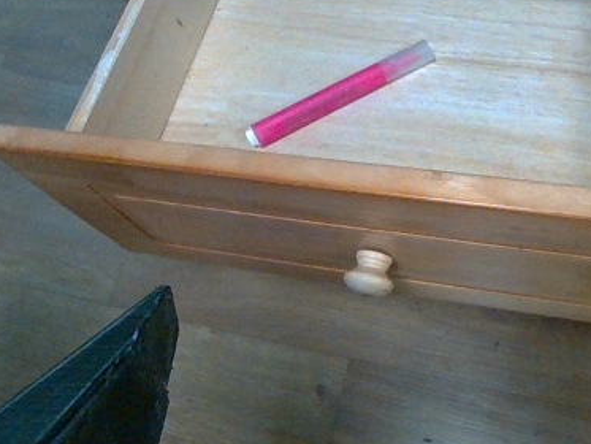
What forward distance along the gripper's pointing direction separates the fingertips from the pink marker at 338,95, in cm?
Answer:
approximately 29.1cm
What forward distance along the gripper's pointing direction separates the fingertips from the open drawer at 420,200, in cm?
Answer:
approximately 13.6cm
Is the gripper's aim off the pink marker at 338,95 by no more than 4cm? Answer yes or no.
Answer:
no
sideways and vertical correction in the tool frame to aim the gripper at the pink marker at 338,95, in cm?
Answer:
3.1cm to the left, 9.5cm down
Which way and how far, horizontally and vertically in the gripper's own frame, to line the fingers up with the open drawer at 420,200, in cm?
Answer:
1.1cm to the right, 7.1cm down
